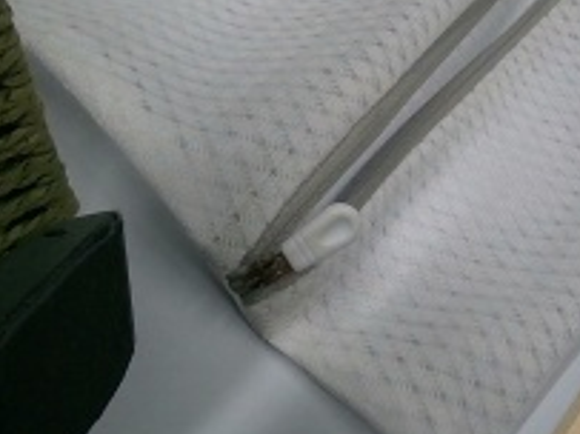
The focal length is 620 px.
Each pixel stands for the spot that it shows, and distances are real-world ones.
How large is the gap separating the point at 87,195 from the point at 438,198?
0.097 m

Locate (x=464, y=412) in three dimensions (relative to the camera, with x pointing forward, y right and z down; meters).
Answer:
(0.153, 0.045, 0.050)

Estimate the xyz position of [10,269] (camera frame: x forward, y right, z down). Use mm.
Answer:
(82, -35, 7)

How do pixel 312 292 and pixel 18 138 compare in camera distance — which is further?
pixel 312 292

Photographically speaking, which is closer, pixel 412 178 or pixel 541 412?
pixel 541 412

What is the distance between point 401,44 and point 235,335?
3.88 inches

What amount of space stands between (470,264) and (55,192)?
0.112 metres

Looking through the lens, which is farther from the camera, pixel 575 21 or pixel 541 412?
pixel 575 21

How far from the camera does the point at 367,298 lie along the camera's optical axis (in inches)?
6.70

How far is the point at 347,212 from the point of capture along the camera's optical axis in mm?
169

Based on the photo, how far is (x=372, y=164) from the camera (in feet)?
0.597

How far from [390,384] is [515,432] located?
0.034m

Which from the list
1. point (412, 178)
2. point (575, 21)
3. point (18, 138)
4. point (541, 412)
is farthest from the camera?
point (575, 21)

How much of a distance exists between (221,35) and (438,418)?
12.8 centimetres

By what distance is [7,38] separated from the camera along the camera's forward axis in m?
0.103

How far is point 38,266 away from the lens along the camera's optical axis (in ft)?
0.273

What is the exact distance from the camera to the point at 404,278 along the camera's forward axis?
176mm

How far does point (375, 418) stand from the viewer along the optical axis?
0.498 ft

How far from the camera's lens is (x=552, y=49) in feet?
0.683

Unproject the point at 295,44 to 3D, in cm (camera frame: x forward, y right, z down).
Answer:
(18.9, 0.2, -5.2)

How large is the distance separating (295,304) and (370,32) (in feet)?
0.278

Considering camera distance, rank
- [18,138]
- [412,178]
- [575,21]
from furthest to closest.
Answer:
[575,21] → [412,178] → [18,138]

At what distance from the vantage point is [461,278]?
0.579 ft
